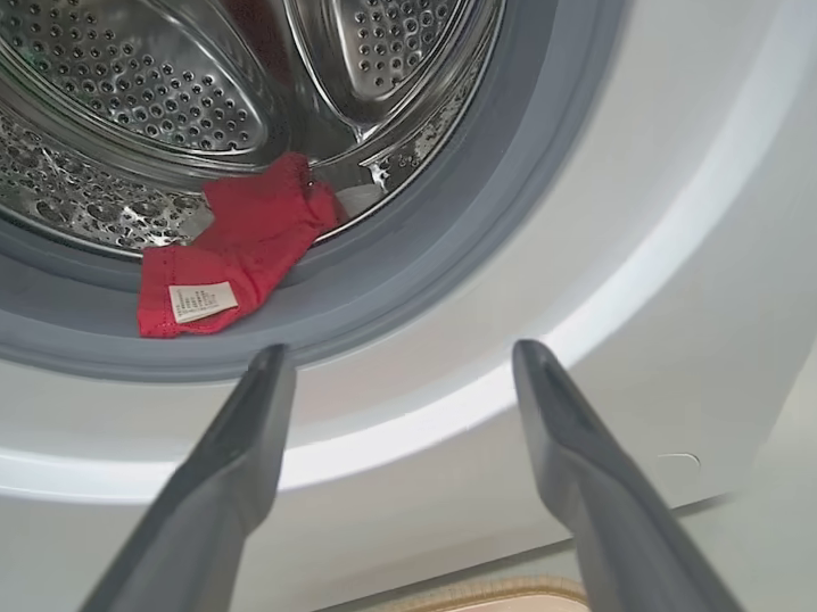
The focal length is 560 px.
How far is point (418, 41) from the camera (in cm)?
51.2
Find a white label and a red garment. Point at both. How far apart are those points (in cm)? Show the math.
White label: pixel (198, 300), depth ≈ 28.1 cm
Red garment: pixel (274, 209), depth ≈ 37.1 cm
Difference across the image ≈ 6.4 cm
Depth difference = 37.1 - 28.1 = 9.0 cm
Straight-line distance = √(difference across the image² + depth difference²) = √(6.4² + 9.0²) = 11.0 cm
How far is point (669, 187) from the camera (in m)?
0.210
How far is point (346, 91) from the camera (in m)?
0.529
